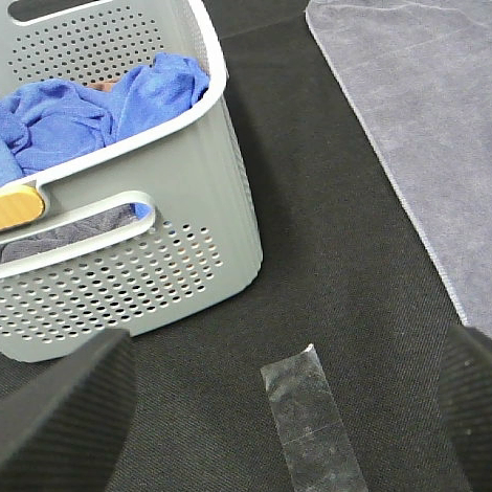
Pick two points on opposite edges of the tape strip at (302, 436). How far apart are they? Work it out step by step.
Physical size ≈ 4.5 cm
Opposite edges: (281, 445), (342, 422)
Size in pixels = √((342 - 281)² + (445 - 422)²) = 65 px
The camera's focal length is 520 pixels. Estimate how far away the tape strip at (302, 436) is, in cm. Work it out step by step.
Depth = focal length × physical size / size in pixels = 520 × 4.5 / 65 = 36.0 cm
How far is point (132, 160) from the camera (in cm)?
29.4
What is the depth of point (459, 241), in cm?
44.2
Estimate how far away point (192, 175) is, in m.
0.324
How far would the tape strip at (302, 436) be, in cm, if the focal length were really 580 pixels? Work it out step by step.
Depth = focal length × physical size / size in pixels = 580 × 4.5 / 65 = 40.2 cm
